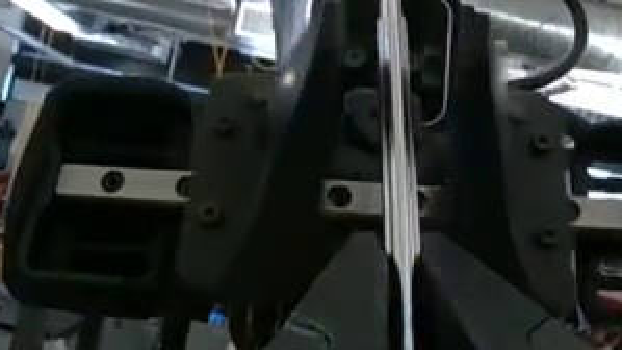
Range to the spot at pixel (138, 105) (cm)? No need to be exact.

I'd estimate 20 cm.

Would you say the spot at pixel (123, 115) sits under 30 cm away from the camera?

Yes

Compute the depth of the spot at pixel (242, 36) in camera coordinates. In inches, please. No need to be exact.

209 in or so.

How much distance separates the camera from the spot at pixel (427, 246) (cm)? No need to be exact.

Close to 10 cm.

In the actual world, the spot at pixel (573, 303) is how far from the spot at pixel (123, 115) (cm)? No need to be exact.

Straight line: 13 cm.

